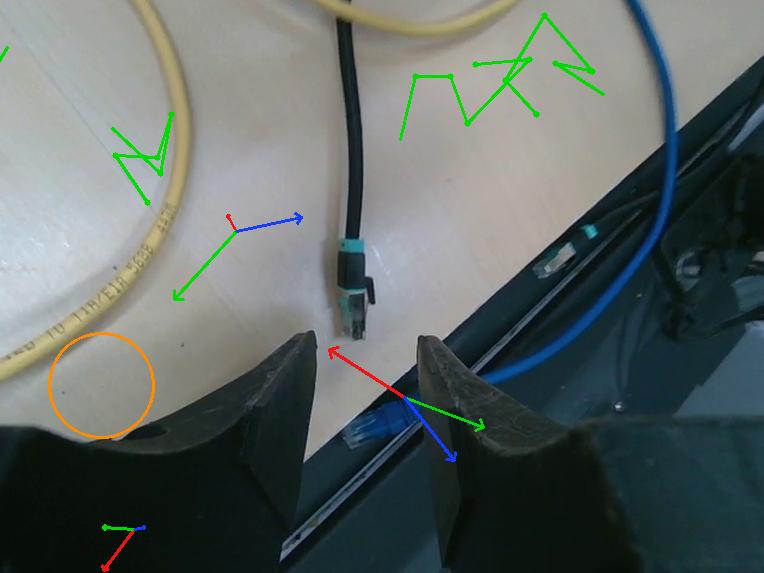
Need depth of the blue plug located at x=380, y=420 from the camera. 8.6 in
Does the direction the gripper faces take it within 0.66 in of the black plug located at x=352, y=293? no
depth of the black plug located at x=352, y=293 7.7 in
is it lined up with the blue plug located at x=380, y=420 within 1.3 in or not no
